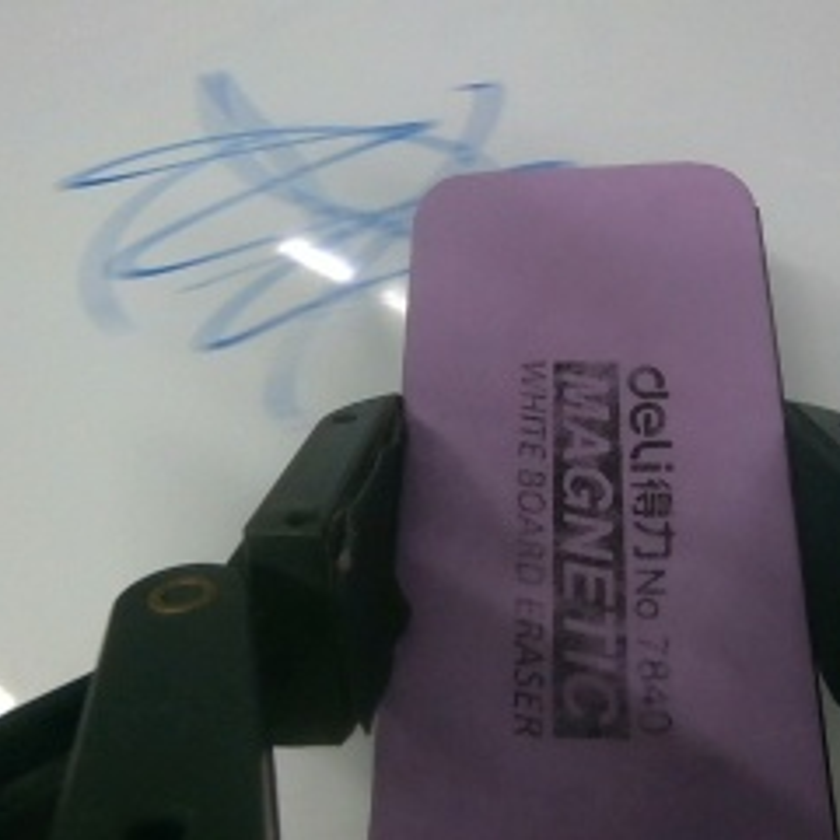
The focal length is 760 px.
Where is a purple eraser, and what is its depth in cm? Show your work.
Position in the image: (600, 708)
Endpoints: (404, 502), (789, 502)
Size in the image = 789 - 404 = 385 px
Real size: about 4.4 cm
Distance from the camera = focal length * real size / size in the image = 760 * 4.4 / 385 = 8.7 cm
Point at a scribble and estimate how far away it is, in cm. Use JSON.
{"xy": [250, 187], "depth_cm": 15.1}
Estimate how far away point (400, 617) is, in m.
0.085
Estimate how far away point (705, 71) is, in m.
0.157
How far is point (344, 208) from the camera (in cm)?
14.9
